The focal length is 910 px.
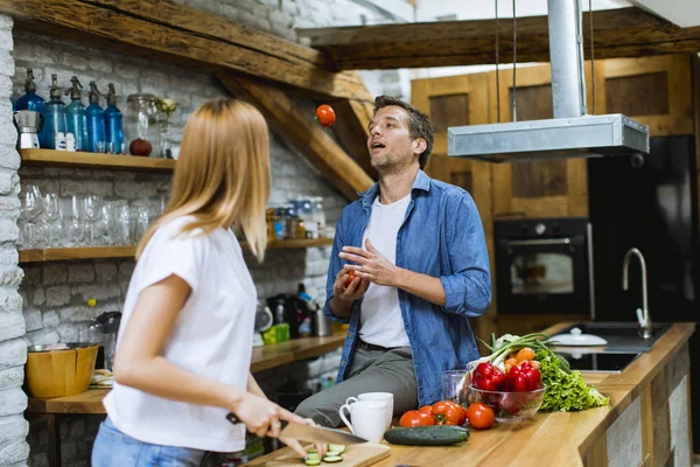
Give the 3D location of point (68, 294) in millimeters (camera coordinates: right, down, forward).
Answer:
(-1431, 311, 4621)

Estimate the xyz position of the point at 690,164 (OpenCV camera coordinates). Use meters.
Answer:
(2.39, -0.49, 6.39)

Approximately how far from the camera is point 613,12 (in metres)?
5.55

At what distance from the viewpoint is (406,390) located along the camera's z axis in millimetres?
3283

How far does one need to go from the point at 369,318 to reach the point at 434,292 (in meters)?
0.35

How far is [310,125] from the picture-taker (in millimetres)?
6496

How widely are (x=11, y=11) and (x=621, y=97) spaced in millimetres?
4487

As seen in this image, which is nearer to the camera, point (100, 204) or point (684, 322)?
point (100, 204)

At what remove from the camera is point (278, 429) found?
201cm

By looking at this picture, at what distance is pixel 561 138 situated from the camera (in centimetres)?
355

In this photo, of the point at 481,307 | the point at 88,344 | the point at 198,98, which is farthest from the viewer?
the point at 198,98

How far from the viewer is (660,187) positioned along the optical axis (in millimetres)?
6469

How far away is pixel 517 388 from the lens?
9.31 ft

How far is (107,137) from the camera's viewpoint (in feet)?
15.4

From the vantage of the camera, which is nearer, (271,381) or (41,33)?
(41,33)

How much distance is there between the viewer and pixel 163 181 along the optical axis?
537 centimetres

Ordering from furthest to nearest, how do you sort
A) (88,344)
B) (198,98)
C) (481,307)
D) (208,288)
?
(198,98) > (88,344) > (481,307) > (208,288)

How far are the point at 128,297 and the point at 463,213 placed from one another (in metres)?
1.71

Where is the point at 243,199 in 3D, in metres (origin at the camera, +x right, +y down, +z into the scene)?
(-0.24, -0.08, 2.08)

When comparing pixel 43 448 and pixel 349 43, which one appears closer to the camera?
pixel 43 448

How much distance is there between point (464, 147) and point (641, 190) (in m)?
3.26

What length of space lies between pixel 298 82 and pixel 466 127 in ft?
8.45

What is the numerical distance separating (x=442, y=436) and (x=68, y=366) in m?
2.14
